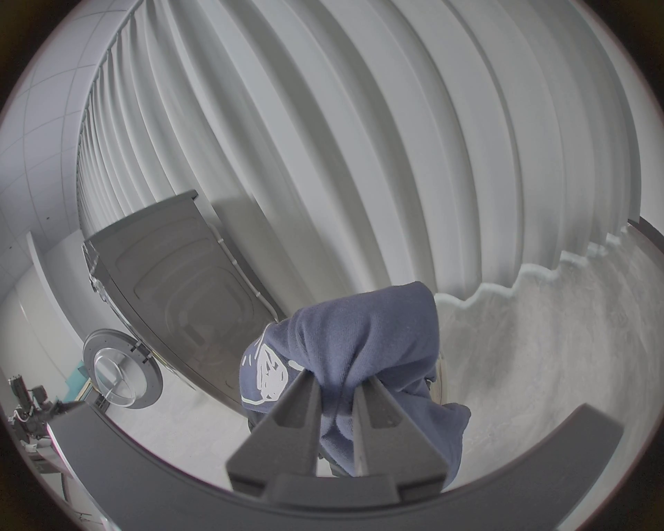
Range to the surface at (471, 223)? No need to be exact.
50 centimetres
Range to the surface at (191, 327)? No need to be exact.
42 centimetres
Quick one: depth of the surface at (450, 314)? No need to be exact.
65 centimetres
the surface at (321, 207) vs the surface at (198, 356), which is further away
the surface at (321, 207)
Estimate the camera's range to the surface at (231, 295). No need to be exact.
57 centimetres
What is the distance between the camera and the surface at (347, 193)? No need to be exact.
56 centimetres
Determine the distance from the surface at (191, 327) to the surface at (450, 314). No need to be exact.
92 centimetres
